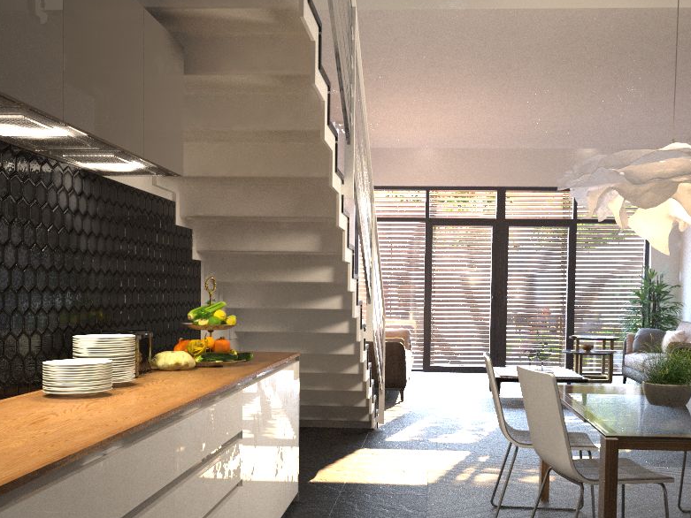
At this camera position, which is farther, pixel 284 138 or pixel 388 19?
pixel 388 19

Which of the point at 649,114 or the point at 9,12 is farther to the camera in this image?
the point at 649,114

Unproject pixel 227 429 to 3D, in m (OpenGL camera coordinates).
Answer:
(-0.45, -0.66, -3.00)

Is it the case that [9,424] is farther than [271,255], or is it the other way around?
[271,255]

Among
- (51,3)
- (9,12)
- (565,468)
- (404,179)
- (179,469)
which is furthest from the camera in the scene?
(404,179)

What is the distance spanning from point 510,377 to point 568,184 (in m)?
5.47

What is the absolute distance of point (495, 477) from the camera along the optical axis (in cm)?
513

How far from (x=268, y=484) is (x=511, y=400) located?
18.8ft

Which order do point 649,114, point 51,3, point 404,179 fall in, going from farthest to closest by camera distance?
point 404,179 → point 649,114 → point 51,3

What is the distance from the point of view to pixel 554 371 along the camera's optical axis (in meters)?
9.35

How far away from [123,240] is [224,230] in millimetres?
1067

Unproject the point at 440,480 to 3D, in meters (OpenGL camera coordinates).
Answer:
(0.62, -1.46, -5.06)

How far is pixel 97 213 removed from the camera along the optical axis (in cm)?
329

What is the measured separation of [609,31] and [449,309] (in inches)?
250

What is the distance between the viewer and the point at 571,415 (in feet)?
26.0

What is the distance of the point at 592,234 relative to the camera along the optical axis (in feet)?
39.6

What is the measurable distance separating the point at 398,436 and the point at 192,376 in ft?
12.2

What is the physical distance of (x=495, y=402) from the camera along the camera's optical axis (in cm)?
405

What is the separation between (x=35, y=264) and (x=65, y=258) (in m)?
0.22

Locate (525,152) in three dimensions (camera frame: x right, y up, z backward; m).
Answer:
(2.76, 1.63, -12.07)

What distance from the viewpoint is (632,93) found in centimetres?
845

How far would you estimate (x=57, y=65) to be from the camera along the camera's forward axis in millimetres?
2238

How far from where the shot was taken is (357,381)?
621 cm
